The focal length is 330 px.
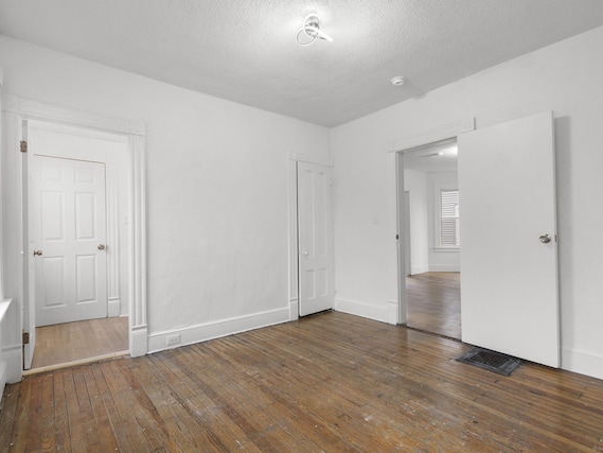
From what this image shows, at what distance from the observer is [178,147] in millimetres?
3408

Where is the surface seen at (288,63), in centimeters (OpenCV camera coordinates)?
(-11, -147, 295)

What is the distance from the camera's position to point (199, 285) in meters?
3.52

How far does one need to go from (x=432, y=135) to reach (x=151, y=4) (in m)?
2.81

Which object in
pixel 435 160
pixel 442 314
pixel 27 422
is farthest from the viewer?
pixel 435 160

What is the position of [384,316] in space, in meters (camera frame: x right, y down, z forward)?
(1.03, 1.12, 4.04)

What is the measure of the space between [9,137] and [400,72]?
3.36 meters

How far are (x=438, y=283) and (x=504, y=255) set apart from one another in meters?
4.03

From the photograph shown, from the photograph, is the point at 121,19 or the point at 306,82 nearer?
the point at 121,19

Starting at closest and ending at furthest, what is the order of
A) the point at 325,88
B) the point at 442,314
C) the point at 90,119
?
the point at 90,119 → the point at 325,88 → the point at 442,314

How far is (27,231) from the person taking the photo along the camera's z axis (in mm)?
2931

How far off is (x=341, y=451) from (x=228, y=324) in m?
2.21

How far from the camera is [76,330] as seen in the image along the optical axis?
3.88 metres

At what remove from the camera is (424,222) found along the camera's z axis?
8.48 m

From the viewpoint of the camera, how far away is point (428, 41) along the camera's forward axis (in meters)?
2.62

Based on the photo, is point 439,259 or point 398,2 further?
point 439,259

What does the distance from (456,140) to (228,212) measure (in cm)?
264

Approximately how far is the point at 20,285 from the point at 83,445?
1480 millimetres

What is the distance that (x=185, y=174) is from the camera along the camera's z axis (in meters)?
3.45

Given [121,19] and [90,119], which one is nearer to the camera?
[121,19]

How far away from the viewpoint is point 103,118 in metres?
3.00

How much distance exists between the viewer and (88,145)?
442 centimetres

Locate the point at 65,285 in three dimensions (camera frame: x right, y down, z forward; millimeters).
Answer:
(-2992, 753, 4225)
